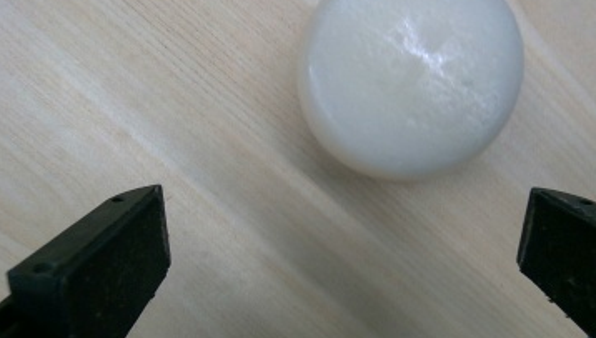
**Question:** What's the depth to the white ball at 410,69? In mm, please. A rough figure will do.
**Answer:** That's 96 mm.

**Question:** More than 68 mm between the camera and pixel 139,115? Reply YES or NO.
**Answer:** YES

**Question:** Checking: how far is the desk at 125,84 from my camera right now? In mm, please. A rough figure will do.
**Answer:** 139 mm, roughly.

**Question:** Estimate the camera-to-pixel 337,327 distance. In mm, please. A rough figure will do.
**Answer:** It's about 142 mm away.

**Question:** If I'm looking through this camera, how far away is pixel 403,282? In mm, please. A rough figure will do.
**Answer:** I'd estimate 140 mm.

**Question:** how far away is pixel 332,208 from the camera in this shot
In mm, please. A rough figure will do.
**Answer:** 139 mm.

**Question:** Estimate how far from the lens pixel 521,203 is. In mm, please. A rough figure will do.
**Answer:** Somewhere near 137 mm.

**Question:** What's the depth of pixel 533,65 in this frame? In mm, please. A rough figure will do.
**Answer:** Approximately 134 mm.

